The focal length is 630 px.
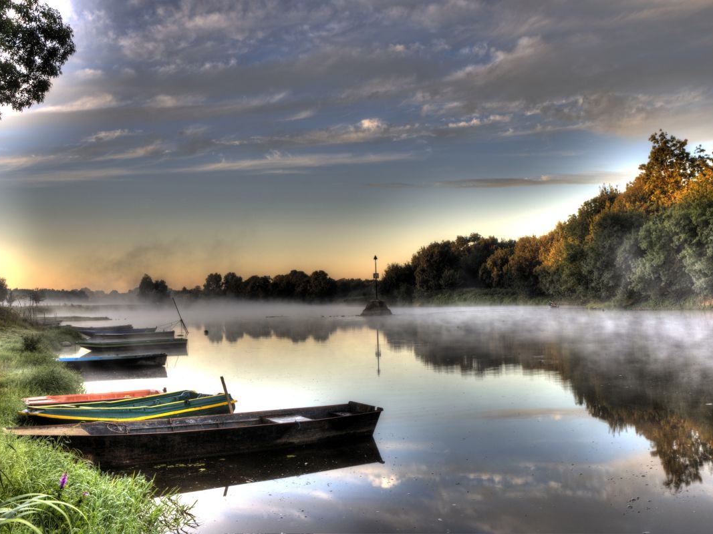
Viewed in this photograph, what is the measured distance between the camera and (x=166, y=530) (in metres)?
8.41

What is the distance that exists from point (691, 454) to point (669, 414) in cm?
384

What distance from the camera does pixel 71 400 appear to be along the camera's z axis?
1426 cm

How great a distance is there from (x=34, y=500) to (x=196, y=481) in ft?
23.3

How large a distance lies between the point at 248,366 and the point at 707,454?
790 inches

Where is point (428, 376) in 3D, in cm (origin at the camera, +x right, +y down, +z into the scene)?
(262, 399, 2304)

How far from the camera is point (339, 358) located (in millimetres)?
30264

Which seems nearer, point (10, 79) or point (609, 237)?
point (10, 79)

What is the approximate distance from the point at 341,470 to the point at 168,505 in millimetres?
3520

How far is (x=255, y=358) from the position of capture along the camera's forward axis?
31411mm

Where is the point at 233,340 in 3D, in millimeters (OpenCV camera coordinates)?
(-8788, 5231, 45324)

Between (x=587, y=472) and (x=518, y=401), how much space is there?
6.92 m

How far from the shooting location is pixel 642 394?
18.1 meters

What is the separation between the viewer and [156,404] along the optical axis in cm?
1401

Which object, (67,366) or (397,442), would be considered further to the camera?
(67,366)

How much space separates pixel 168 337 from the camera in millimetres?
42659

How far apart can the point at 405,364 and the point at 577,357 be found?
736 cm

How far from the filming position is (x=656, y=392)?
18222mm

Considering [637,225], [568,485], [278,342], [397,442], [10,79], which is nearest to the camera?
[568,485]

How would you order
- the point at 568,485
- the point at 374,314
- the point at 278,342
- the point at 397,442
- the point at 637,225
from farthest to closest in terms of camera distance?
the point at 374,314 → the point at 637,225 → the point at 278,342 → the point at 397,442 → the point at 568,485

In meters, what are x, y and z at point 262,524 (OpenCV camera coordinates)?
(-1.32, 3.63, 8.91)

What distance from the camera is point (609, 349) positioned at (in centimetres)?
2976

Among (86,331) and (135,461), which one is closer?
(135,461)
